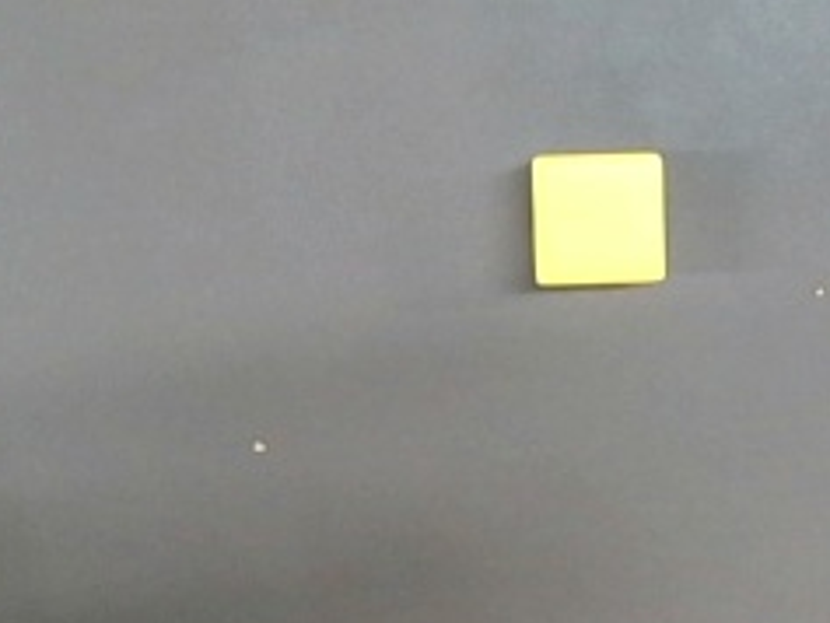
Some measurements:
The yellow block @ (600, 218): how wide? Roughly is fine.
5 cm
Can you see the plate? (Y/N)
N
